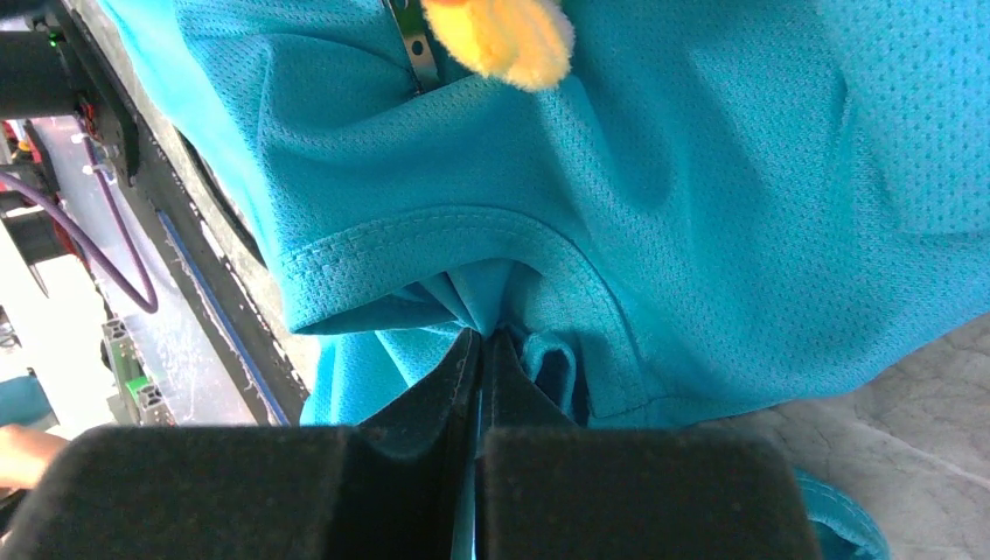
does the garment near column 701, row 175 fall within 20 centimetres of gripper tips
yes
